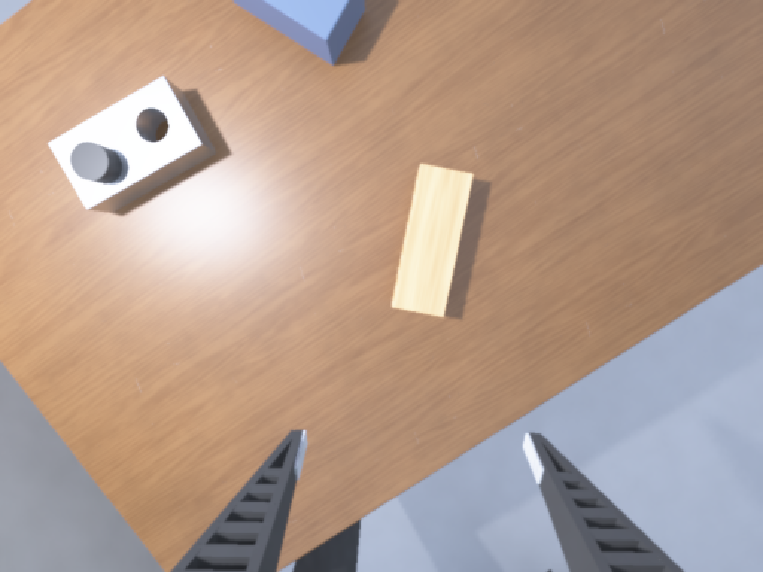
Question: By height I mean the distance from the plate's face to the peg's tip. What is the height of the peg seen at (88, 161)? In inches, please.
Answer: 0.6 inches

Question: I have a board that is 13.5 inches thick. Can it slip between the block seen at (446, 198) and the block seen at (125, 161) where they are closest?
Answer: no

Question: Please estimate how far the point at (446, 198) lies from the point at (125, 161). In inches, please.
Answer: 9.9 inches

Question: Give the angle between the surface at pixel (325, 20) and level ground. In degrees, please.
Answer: 1°

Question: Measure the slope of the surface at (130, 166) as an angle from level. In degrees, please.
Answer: 1°

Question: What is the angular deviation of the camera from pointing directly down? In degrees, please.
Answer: 5°

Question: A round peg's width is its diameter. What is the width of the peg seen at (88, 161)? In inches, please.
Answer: 1.1 inches

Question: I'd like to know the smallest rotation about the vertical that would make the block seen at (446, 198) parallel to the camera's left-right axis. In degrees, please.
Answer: 79°

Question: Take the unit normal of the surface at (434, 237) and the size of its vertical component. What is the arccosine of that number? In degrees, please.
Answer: 0°

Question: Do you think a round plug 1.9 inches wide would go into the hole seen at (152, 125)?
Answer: no

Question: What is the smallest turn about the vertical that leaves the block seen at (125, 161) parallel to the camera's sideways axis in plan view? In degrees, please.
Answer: 28°

